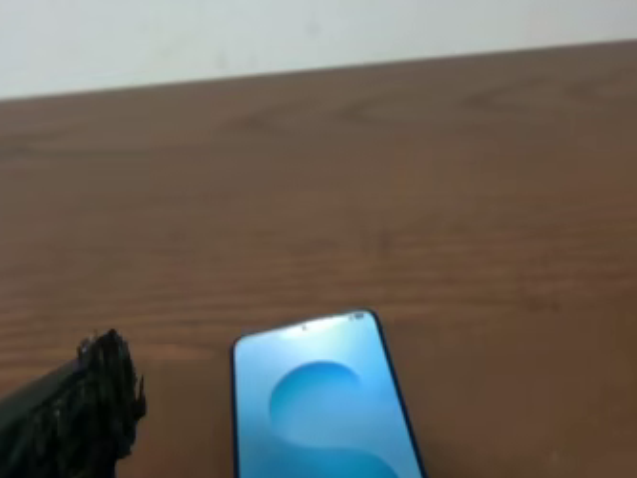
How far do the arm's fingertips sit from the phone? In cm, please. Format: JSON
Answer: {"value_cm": 18.6}
